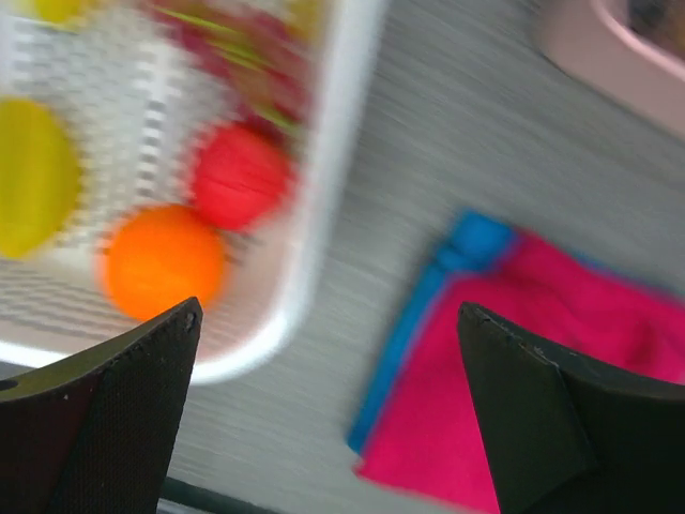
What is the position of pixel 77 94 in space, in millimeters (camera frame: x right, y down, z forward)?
(-173, -107, 270)

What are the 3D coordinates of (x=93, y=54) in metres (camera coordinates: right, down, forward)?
(-0.160, -0.131, 0.266)

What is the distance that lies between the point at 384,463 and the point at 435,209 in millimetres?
192

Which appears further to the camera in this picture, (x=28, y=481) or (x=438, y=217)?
(x=438, y=217)

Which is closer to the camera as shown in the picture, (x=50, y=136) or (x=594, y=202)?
(x=50, y=136)

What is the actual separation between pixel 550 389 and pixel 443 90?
0.267m

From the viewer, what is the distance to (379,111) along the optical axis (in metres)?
0.300

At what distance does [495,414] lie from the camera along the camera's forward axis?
11.1 centimetres

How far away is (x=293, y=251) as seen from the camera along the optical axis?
22.7cm

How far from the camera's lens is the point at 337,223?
313 mm

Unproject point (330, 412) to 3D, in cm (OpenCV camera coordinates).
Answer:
(-1.1, 12.6, 34.5)

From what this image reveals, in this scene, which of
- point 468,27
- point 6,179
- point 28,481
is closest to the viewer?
point 28,481

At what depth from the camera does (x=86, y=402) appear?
0.079m

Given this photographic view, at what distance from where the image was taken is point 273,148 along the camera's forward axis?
0.246 m

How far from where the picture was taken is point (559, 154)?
31.9 centimetres

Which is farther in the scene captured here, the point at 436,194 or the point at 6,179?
the point at 436,194

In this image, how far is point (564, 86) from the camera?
309 millimetres

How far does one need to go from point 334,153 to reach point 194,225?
99mm

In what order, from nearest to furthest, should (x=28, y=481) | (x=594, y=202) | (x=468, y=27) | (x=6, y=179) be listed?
(x=28, y=481) < (x=6, y=179) < (x=468, y=27) < (x=594, y=202)

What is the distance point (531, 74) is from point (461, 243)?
0.440ft

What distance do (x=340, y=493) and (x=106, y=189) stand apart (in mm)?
307

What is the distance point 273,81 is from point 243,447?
0.922 feet

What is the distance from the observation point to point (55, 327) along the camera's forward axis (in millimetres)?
243
